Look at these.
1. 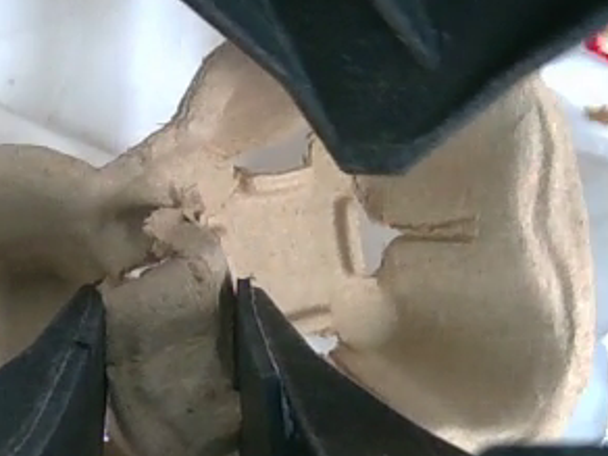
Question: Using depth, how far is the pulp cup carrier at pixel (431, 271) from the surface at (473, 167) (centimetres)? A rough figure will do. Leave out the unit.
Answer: 3

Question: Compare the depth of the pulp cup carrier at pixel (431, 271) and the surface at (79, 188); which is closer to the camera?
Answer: surface at (79, 188)

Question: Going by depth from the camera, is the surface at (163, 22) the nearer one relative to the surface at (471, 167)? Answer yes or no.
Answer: No

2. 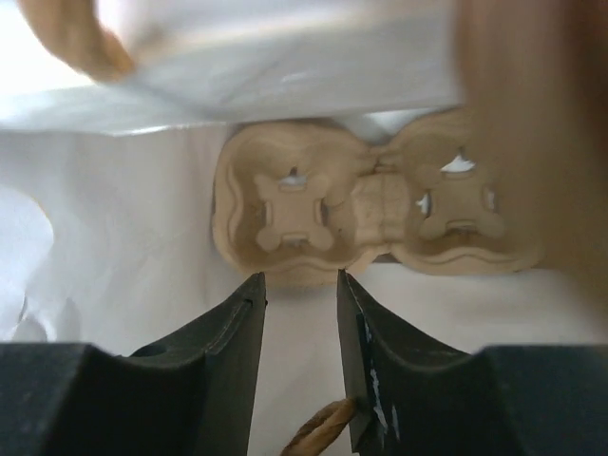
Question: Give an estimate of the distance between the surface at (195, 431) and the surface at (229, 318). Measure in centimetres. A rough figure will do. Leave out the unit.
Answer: 4

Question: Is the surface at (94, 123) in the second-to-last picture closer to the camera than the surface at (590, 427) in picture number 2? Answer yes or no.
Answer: No

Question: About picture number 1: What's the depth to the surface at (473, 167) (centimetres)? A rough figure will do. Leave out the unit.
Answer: 19

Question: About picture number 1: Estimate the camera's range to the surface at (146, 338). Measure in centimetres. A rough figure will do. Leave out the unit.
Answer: 13

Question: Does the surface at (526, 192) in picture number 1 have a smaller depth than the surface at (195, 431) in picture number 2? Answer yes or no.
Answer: No

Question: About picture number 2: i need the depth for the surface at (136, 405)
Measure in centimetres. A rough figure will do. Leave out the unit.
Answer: 4

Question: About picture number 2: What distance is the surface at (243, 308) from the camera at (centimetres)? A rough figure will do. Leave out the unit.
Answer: 10

